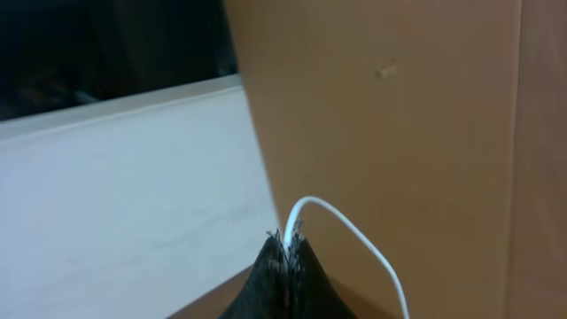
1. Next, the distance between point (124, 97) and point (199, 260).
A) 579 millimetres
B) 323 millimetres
B
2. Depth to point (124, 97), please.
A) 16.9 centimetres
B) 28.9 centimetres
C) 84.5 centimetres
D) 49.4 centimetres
D
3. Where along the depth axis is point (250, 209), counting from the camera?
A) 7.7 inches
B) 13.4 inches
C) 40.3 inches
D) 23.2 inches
D
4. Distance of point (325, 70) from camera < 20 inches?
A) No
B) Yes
B
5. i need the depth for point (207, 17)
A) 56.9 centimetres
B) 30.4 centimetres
A
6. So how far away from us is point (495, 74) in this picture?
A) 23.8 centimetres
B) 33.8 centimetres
A
